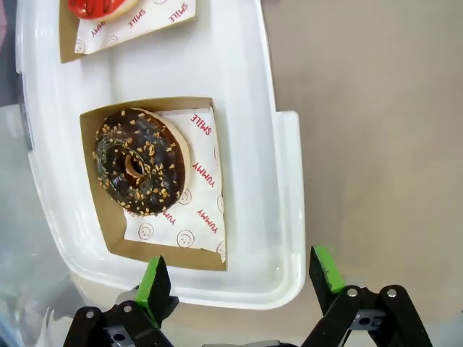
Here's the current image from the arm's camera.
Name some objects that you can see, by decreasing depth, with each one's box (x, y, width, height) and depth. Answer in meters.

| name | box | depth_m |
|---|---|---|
| brown cardboard tray | [80, 97, 146, 173] | 0.246 |
| white printed paper | [124, 108, 102, 154] | 0.238 |
| chocolate donut | [94, 108, 96, 107] | 0.192 |
| white printed paper | [75, 0, 120, 54] | 0.192 |
| white plastic tray | [17, 0, 288, 309] | 0.191 |

